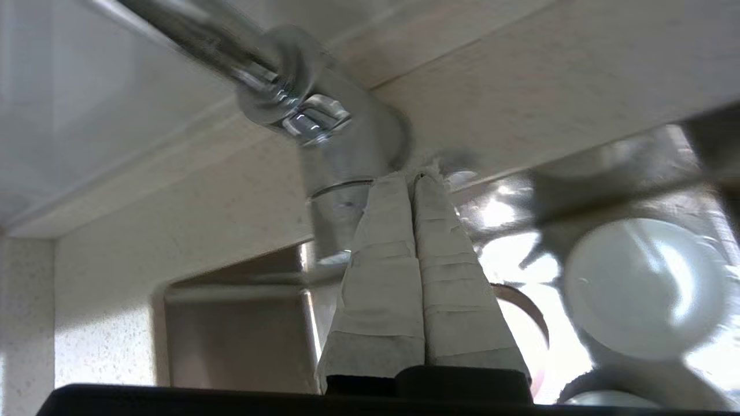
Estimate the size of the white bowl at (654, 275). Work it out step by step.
True size ≈ 13.3 cm
Edge pixels: (603, 345), (688, 230)
Size in the image = √((688 − 603)² + (345 − 230)²) = 143 px
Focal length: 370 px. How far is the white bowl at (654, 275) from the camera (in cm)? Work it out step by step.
Distance = focal length × true size ÷ size in the image = 370 × 13.3 ÷ 143 = 34.4 cm
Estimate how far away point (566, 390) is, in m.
0.37
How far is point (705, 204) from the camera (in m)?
0.34
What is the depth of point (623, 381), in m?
0.35
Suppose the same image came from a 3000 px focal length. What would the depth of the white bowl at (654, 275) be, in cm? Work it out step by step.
Distance = focal length × true size ÷ size in the image = 3000 × 13.3 ÷ 143 = 279.0 cm
